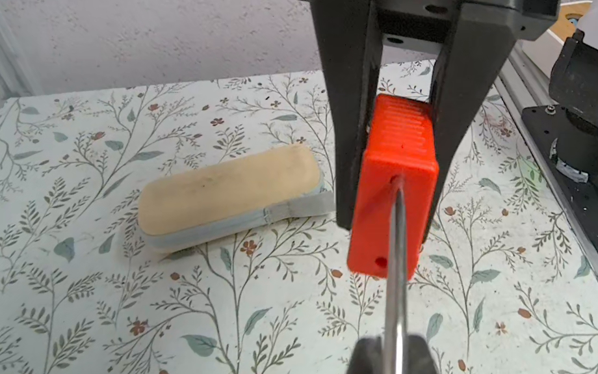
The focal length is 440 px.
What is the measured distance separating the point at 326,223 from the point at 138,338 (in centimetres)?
18.2

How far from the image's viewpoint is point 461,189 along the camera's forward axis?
0.46m

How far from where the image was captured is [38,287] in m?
0.48

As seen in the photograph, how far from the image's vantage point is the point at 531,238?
0.41 meters

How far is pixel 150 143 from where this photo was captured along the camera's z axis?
60.4 centimetres

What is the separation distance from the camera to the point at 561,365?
332mm

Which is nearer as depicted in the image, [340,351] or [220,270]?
[340,351]

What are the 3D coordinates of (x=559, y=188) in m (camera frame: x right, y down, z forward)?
(0.284, 0.004, 0.438)

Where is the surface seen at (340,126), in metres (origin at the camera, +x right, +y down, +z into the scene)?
(0.014, -0.019, 0.145)

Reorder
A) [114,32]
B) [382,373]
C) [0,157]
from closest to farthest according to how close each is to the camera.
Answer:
[382,373], [0,157], [114,32]

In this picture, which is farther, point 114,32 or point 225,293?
point 114,32

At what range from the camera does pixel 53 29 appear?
71.8 centimetres

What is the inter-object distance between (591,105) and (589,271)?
0.474 feet

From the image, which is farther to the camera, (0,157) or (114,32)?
(114,32)

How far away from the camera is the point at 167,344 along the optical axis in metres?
0.42

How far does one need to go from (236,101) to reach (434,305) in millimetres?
387

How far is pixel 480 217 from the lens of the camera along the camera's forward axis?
0.43 meters

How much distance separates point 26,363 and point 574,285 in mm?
463

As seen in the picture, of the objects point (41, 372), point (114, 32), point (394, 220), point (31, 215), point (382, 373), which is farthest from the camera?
point (114, 32)

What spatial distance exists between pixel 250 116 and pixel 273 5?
18.4 cm

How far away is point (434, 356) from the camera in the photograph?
359 mm

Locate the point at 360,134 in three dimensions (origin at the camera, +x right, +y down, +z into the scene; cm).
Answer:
(2.1, -1.7, 14.5)

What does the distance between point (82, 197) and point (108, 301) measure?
15.0 centimetres
